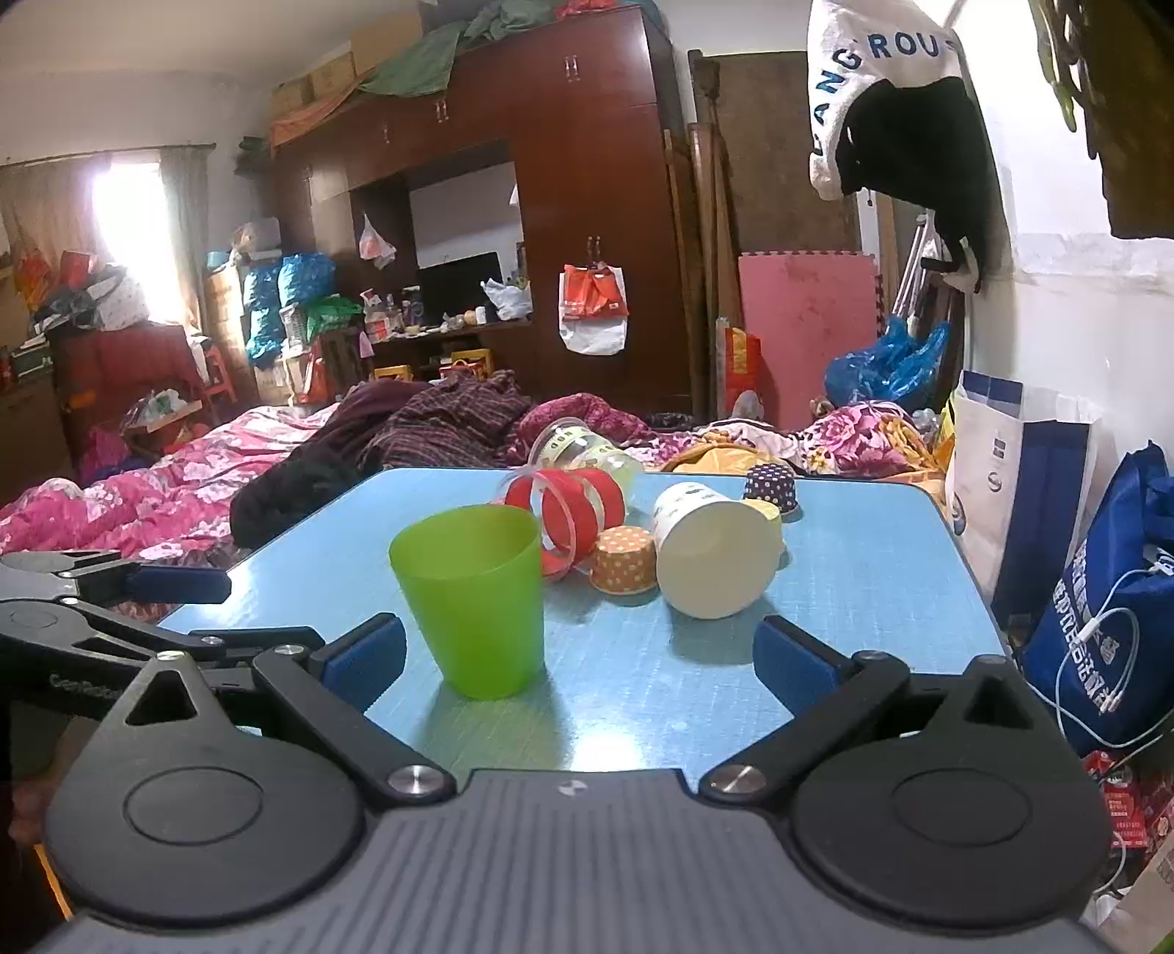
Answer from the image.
(1) Copying the photo's arrangement of the green cup @ column 470, row 588 and the white paper cup @ column 715, row 544 onto a shelf, which side would the green cup @ column 470, row 588 occupy, right or left?
Solution: Left.
(2) Suppose the white paper cup @ column 715, row 544 is pushed on its right side, camera view. Does it slide toward the green cup @ column 470, row 588?
Solution: Yes.
